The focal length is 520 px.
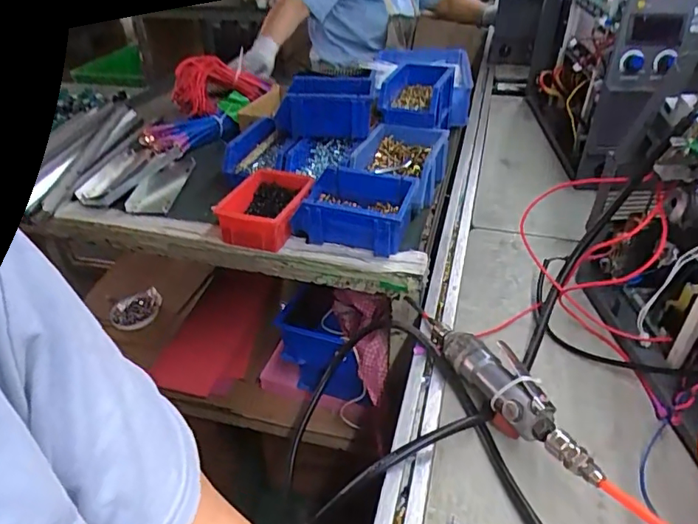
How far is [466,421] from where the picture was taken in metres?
0.51

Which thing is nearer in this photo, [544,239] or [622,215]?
[622,215]

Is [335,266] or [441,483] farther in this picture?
[335,266]

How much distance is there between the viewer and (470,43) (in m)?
1.58

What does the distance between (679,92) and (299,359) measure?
644 mm

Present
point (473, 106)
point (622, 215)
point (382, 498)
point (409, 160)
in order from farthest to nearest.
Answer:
point (473, 106) > point (409, 160) > point (622, 215) > point (382, 498)

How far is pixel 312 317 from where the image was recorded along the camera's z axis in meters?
1.11

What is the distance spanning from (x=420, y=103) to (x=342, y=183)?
11.26 inches

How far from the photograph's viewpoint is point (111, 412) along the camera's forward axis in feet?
0.79

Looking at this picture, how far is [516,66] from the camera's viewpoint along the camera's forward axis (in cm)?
138.3

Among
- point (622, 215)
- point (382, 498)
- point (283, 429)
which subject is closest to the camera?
point (382, 498)

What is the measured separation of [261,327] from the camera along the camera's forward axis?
1190 mm

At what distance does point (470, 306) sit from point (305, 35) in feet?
4.41

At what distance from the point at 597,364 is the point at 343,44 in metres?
1.30

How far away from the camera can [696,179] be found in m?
0.55

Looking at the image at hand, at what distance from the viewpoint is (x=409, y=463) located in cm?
51.2

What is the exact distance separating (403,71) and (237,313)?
0.65 m

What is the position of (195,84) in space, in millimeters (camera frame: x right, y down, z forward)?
(-316, -367, 1084)

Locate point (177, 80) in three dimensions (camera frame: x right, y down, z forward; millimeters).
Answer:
(-352, -373, 1075)

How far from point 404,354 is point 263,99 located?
2.135 feet

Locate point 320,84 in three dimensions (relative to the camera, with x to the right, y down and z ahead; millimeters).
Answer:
(-48, -298, 881)

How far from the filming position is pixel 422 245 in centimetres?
73.9

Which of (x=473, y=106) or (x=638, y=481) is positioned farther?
(x=473, y=106)
